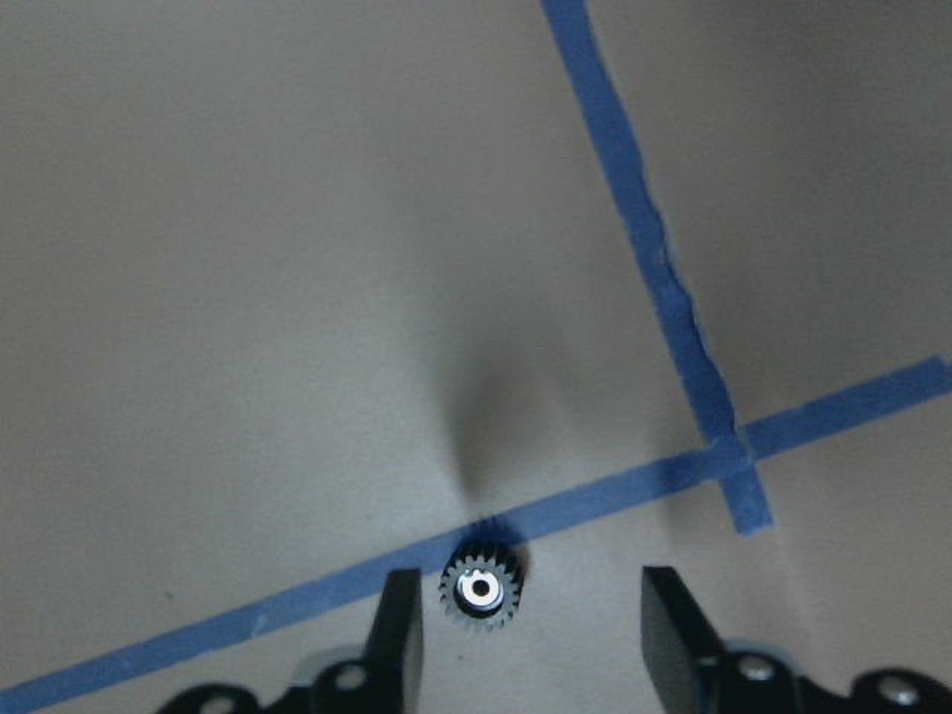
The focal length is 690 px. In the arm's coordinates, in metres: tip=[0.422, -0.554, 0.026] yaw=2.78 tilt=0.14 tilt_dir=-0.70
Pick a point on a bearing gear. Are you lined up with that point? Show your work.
Bearing gear: pixel (481, 583)
Where the gripper would land: (536, 562)
Offset right in the picture ≈ -0.014 m
Offset up in the picture ≈ -0.004 m
Picture right, in the arm's axes = (cos(yaw), sin(yaw)) = (cos(2.78), sin(2.78)) = (-0.935, 0.354)
Picture up, in the arm's axes = (-sin(yaw), cos(yaw)) = (-0.354, -0.935)
Move = offset right × picture right + offset up × picture up = -0.014 × (-0.935, 0.354) + (-0.004) × (-0.354, -0.935) = (0.015, -0.001) m
Goal = tip + move = (0.422, -0.554) + (0.015, -0.001) = (0.437, -0.555) m
Length of the move = √(0.015² + (-0.001)²) = 0.015 m
Lined up (within 0.02 m)? 0.015 < 0.02, so yes
